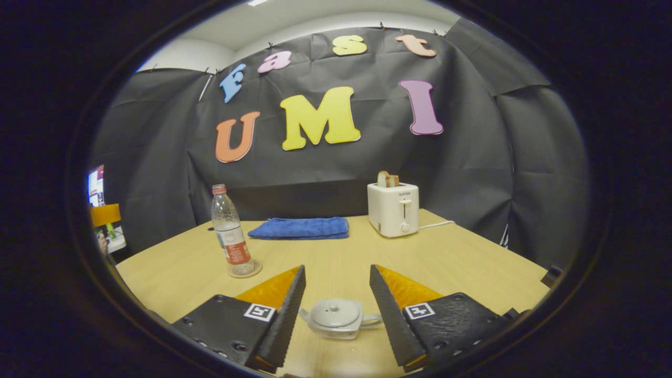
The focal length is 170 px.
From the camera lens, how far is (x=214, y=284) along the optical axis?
271 millimetres

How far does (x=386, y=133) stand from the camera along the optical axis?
2.117 ft

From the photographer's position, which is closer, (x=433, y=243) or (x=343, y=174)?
(x=433, y=243)

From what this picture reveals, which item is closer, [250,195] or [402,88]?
[402,88]

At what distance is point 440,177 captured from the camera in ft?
2.198

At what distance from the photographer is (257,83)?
0.682 metres

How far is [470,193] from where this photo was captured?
0.618 m

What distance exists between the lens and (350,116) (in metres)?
0.658

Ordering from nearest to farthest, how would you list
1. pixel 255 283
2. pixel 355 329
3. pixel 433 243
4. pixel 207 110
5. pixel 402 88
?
pixel 355 329 < pixel 255 283 < pixel 433 243 < pixel 402 88 < pixel 207 110

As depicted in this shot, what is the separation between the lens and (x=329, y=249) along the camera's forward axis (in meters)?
0.480

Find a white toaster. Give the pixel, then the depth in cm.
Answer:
(394, 209), 50.1 cm

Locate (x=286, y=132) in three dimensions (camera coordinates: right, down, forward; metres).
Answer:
(-0.217, -0.385, 0.726)

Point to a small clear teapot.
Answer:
(336, 316)

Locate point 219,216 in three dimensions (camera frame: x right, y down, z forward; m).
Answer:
(-0.228, 0.026, 0.291)

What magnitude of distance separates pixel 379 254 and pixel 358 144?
51.1 centimetres

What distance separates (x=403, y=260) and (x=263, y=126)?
2.831 feet

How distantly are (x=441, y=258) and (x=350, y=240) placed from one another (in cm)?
28.3

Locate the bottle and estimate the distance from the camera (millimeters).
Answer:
[230, 238], 305 millimeters

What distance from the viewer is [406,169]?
69.2cm

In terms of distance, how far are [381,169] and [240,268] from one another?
0.654m
